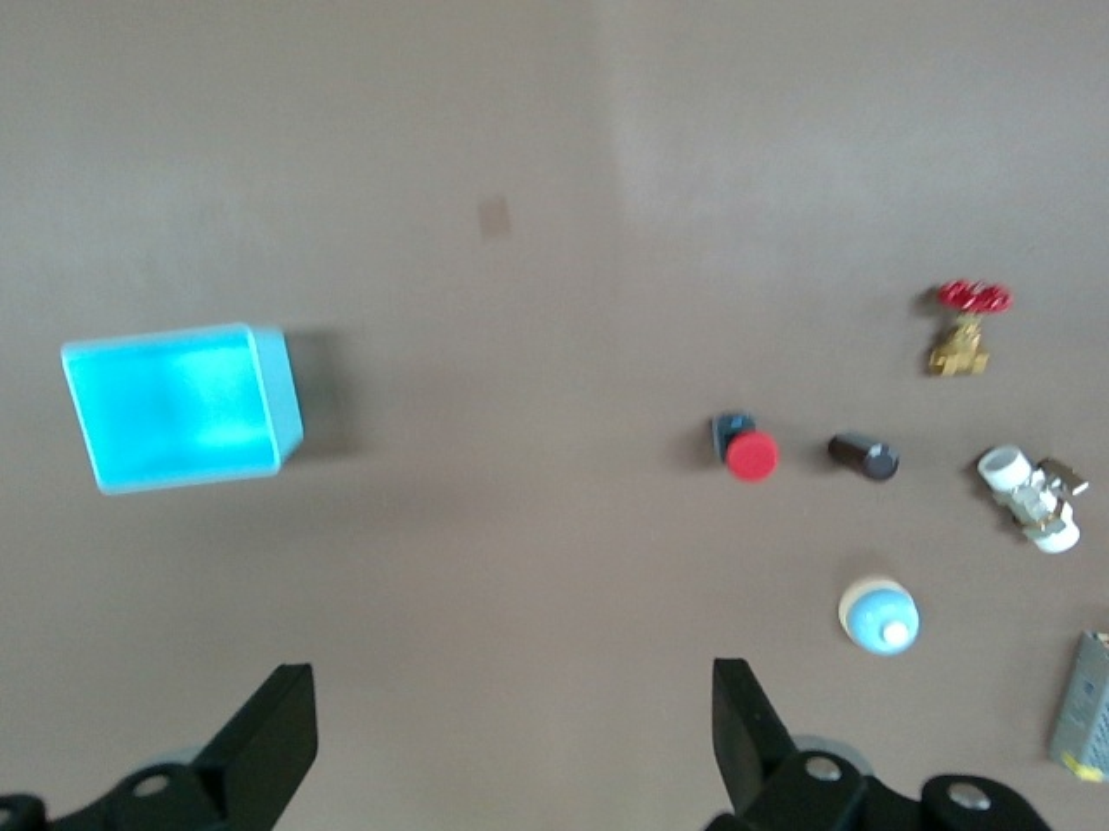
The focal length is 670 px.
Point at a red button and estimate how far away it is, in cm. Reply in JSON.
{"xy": [752, 450], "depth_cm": 49.9}
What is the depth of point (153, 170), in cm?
52.4
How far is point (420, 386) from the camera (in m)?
0.56
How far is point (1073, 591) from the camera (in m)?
0.61
